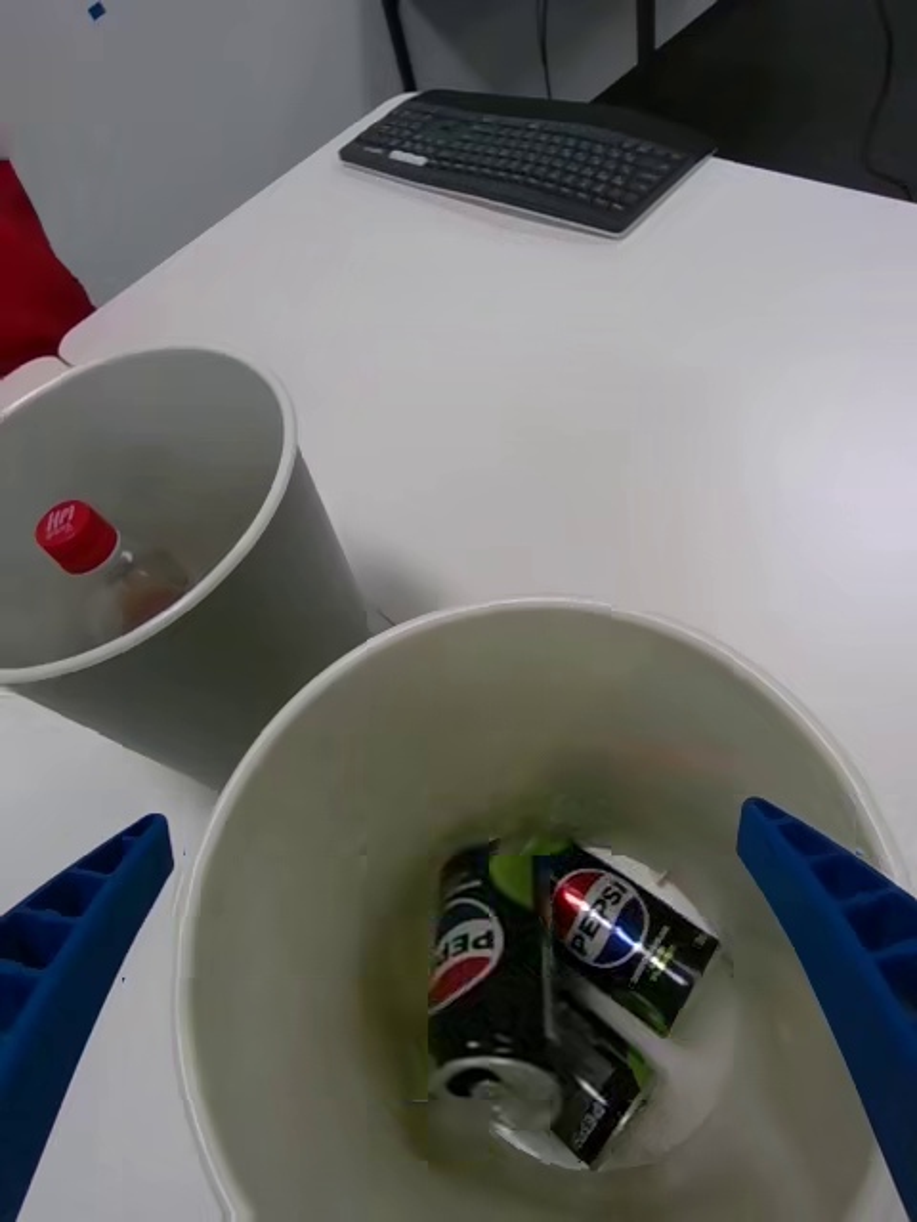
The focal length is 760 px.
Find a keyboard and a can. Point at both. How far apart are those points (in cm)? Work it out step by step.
Keyboard: at (612, 172), depth ≈ 77.0 cm
Can: at (488, 1003), depth ≈ 30.8 cm
Offset in the image plane ≈ 63.9 cm
Depth offset = 77.0 − 30.8 = 46.2 cm
Distance = √(offset in the image plane² + depth offset²) = √(63.9² + 46.2²) = 78.9 cm
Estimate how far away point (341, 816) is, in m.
0.300
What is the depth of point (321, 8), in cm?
173.8
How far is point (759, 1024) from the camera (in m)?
0.341
